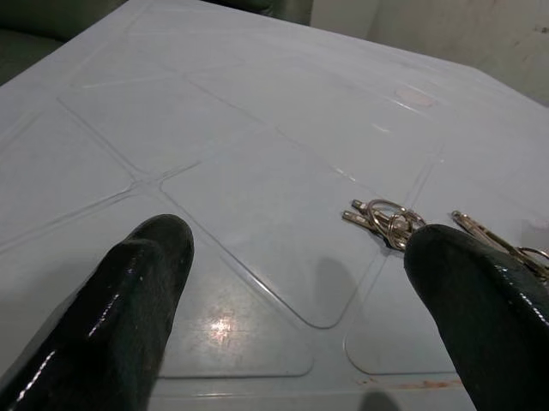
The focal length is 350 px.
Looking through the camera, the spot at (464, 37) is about 105.2 cm away.
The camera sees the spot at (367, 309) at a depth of 13.2 cm.
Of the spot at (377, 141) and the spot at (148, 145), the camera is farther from the spot at (377, 141).
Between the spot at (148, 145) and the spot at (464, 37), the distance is 117.1 cm.
